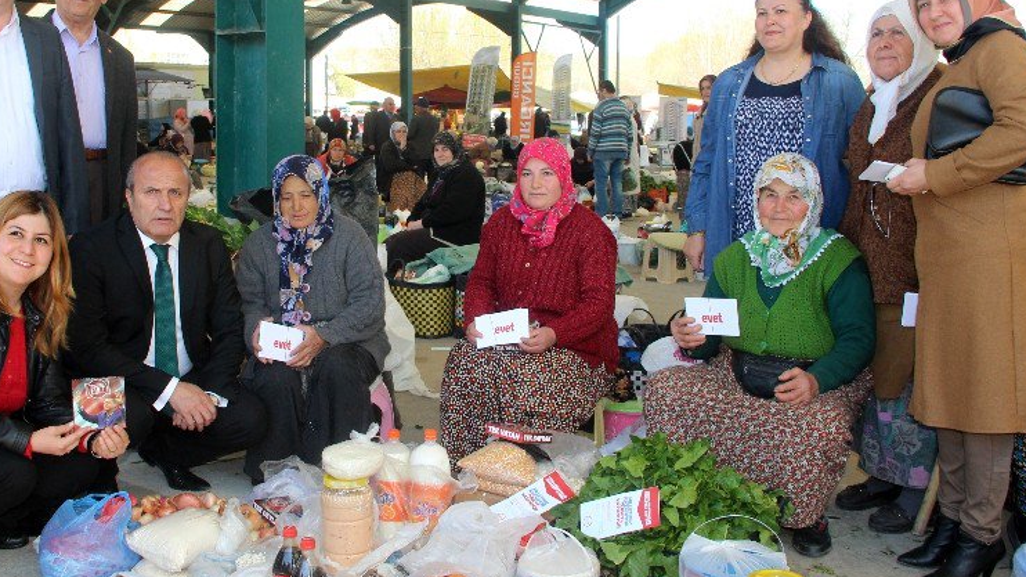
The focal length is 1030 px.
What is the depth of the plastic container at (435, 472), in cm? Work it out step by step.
Edge pixels: (430, 428), (430, 527)
Real size ~ 30.8 cm
Size in the image = 527 - 428 = 99 px
Distance from the camera = focal length * real size / size in the image = 1030 * 30.8 / 99 = 320.4 cm
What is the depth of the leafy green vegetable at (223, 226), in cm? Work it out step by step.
Edge pixels: (189, 206), (244, 242)
Real size ~ 31.5 cm
Size in the image = sqrt((244 - 189)**2 + (242 - 206)**2) = 66 px
Distance from the camera = focal length * real size / size in the image = 1030 * 31.5 / 66 = 491.6 cm
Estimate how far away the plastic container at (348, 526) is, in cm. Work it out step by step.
Edge pixels: (347, 479), (347, 567)
Real size ~ 25.8 cm
Size in the image = 567 - 479 = 88 px
Distance from the camera = focal length * real size / size in the image = 1030 * 25.8 / 88 = 302.0 cm
